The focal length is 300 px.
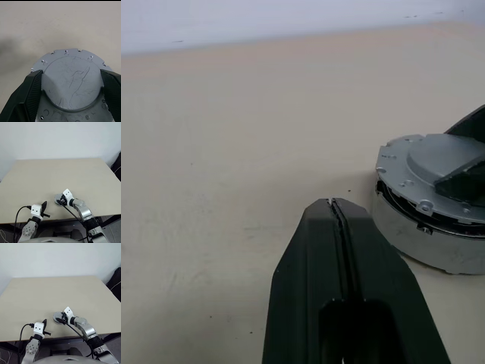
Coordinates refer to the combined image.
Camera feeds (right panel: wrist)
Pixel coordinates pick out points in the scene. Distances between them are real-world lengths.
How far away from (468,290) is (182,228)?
0.160m

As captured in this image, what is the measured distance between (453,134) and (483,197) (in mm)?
69

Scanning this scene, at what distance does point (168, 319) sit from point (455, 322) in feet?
0.416

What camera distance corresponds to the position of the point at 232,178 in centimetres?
22.4

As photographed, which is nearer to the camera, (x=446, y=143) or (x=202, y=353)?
(x=202, y=353)

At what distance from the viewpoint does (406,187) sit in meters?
0.148

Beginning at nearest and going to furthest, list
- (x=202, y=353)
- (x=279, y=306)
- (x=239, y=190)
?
(x=279, y=306), (x=202, y=353), (x=239, y=190)

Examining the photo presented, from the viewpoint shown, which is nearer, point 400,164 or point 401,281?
point 401,281

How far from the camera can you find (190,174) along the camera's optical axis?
0.750 ft

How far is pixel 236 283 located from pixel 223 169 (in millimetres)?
109

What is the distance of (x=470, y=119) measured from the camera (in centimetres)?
17.8

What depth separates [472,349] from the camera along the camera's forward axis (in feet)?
0.391

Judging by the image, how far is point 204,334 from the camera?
4.95 inches

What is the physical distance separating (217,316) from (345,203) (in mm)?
86

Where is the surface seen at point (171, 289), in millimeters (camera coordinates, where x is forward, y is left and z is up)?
(145, 64, -53)

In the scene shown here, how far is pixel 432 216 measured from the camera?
13.8 centimetres

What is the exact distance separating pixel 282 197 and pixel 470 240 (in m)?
0.115

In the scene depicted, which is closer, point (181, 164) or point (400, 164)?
point (400, 164)

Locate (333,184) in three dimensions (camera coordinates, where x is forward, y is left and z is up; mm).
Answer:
(215, -21, -2)

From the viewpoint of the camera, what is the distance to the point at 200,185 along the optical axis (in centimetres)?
21.7

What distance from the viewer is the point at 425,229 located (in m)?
0.142

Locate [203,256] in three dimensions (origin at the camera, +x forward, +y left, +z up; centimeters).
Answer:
(16.2, 5.4, -4.1)

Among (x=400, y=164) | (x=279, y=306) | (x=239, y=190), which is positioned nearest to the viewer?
(x=279, y=306)
